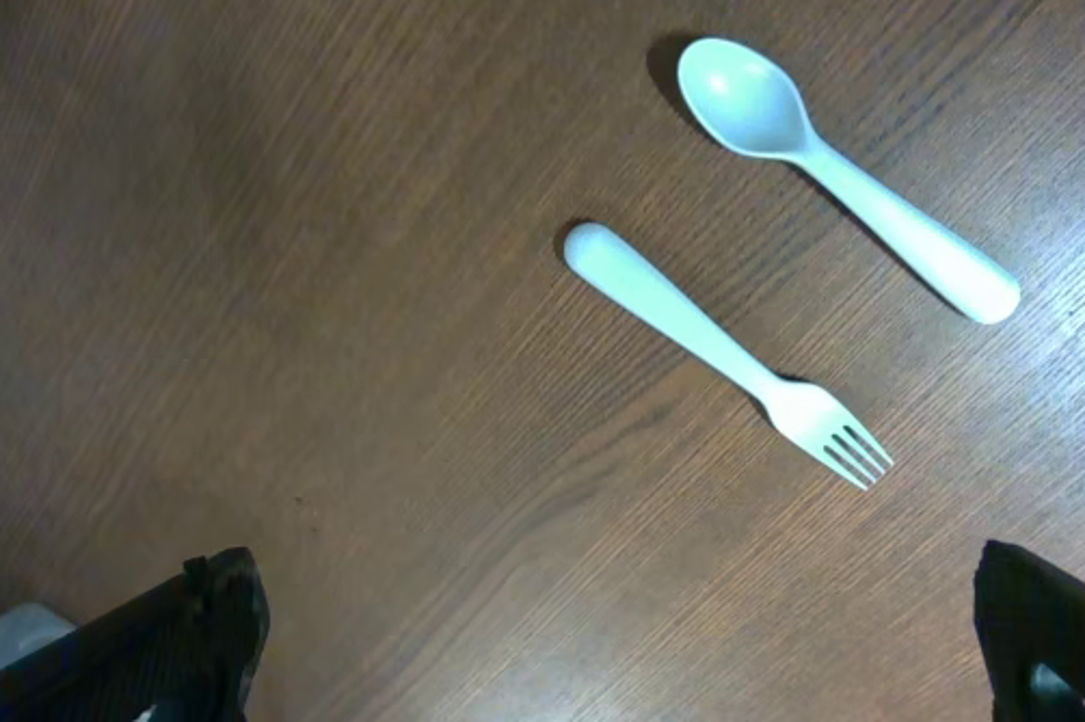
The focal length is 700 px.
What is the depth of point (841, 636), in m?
0.33
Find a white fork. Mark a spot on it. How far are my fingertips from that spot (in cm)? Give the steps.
Where the fingertips would meet: pixel (599, 587), depth: about 9.5 cm
White fork: pixel (807, 411), depth: about 29.2 cm
Forward = object depth - fingertip depth = 29.2 - 9.5 = 19.7 cm
Right of the fingertips: about 8.6 cm
Down from the fingertips: about -0.1 cm
Straight-line distance = sqrt(forward^2 + right^2 + down^2) = sqrt(19.7^2 + 8.6^2 + (-0.1)^2) = 21.5 cm
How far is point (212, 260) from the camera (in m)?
0.31
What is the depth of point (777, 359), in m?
0.29
